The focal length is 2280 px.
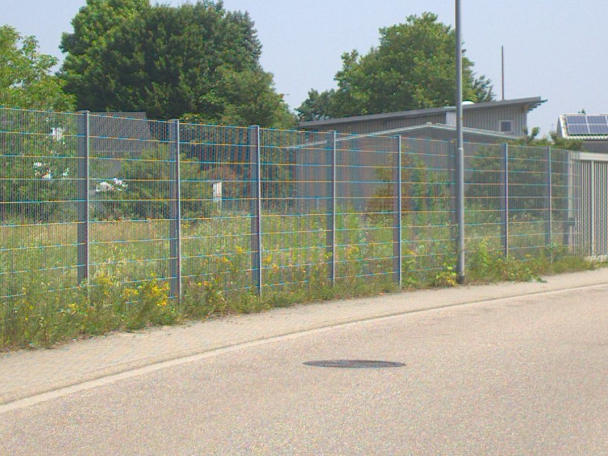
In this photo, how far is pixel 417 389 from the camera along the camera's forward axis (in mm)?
16732

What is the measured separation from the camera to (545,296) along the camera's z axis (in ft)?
98.2

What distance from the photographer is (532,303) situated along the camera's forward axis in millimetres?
27995

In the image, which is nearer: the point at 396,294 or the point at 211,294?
the point at 211,294

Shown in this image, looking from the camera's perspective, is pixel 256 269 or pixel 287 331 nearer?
pixel 287 331

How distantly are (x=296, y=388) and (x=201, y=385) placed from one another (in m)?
0.75

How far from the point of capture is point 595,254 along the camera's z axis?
3897 cm

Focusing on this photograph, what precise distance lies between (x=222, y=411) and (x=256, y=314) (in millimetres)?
9581

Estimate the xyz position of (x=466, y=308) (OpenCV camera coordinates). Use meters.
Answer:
(1.92, 0.94, 26.86)

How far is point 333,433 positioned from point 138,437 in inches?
47.1

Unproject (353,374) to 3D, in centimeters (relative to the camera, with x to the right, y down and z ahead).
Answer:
(38, 115, 1789)

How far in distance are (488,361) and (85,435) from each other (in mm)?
6494

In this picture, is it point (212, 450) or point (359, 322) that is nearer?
point (212, 450)

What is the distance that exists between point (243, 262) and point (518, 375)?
7260mm

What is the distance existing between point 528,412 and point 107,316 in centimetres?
683

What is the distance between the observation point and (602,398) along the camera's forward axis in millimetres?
16273

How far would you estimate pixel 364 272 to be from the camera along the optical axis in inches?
1135

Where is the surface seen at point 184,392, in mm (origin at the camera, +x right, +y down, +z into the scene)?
(-858, 1173, 16346)

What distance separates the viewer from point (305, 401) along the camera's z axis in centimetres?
1576

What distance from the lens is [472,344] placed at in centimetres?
2117

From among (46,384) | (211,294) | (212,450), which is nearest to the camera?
(212,450)

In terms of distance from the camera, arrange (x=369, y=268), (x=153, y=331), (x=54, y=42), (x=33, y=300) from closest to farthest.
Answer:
(x=33, y=300), (x=153, y=331), (x=369, y=268), (x=54, y=42)

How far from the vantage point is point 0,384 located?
16.3m
